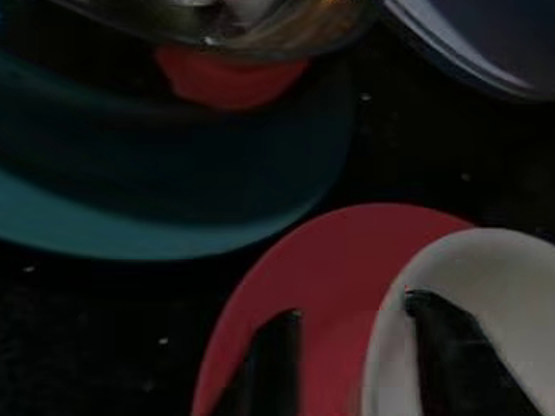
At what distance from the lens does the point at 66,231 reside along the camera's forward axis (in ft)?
0.541

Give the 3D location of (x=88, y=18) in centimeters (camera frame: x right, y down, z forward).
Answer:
(-3.8, -3.8, 13.1)

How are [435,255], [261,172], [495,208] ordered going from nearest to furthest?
[435,255]
[261,172]
[495,208]

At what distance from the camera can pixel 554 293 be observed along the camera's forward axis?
0.193 m

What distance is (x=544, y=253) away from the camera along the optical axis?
18.7 centimetres

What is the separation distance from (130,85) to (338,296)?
0.089 m

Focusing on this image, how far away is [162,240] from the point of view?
17.9 cm

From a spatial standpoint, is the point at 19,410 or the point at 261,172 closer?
the point at 19,410

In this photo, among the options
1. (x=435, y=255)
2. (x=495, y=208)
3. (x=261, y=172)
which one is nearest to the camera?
(x=435, y=255)

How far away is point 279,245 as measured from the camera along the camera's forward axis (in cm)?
18.7

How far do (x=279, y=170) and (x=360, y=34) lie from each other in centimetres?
6.1

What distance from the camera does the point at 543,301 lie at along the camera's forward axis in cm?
19.5

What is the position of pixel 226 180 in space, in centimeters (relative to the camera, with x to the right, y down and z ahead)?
(-1.6, -0.9, 21.1)

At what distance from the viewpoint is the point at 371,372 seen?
0.122 m

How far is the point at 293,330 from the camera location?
0.099 meters

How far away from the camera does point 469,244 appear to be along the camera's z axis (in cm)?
17.4

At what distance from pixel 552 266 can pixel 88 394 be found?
0.449 feet

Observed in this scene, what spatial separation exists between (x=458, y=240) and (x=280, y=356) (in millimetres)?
96

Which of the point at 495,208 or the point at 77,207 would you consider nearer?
the point at 77,207

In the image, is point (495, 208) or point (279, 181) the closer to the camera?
point (279, 181)

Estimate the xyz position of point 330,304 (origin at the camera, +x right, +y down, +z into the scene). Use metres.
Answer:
(0.016, 0.029, 0.192)

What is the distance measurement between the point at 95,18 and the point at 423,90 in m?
0.251

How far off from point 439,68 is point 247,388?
31.7 cm
